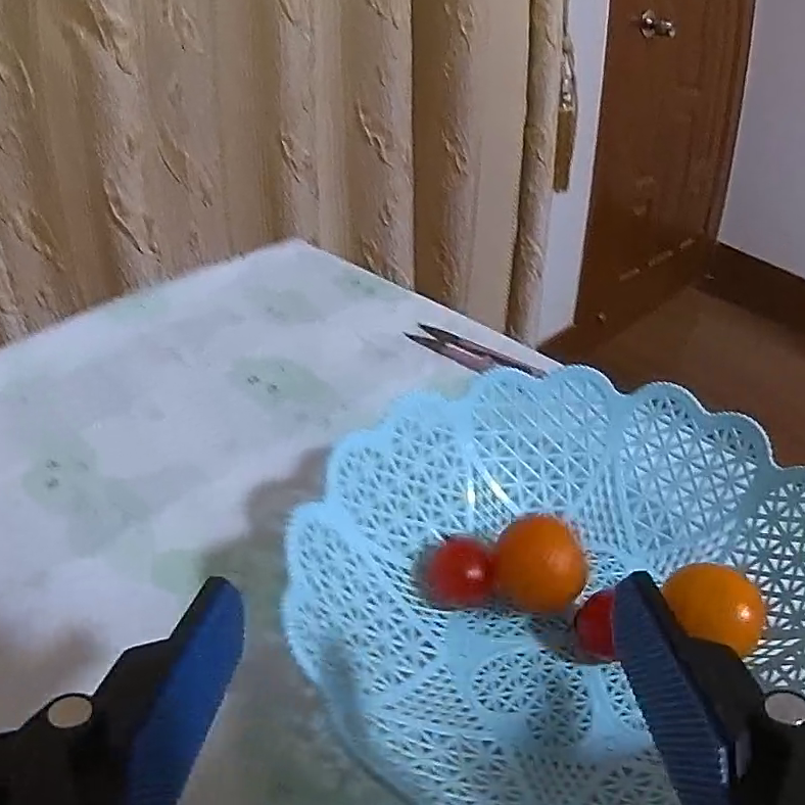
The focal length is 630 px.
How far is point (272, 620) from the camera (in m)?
0.236
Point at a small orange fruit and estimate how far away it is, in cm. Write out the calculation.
Location: (538, 563)
Opposite edges: (540, 514), (540, 613)
Apparent size = 613 − 514 = 99 px
Actual size ≈ 3.7 cm
Depth = focal length × actual size ÷ apparent size = 630 × 3.7 ÷ 99 = 23.5 cm
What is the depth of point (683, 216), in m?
1.886
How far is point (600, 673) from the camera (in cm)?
21.5
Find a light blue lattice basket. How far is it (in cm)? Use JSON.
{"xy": [527, 747], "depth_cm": 19.4}
